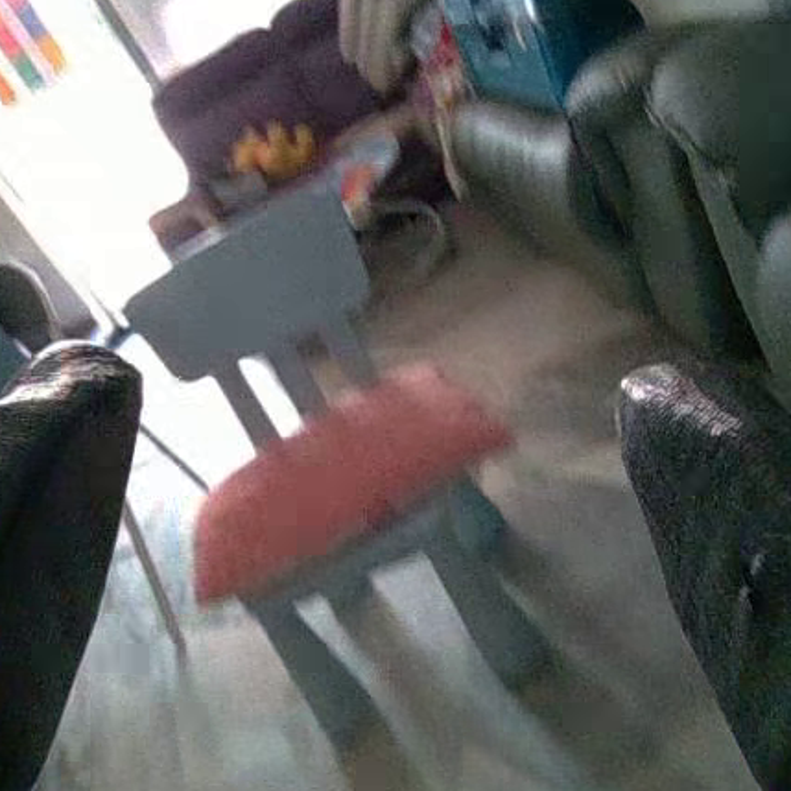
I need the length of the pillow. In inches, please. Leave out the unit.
15.9

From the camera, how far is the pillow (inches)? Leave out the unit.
35.8

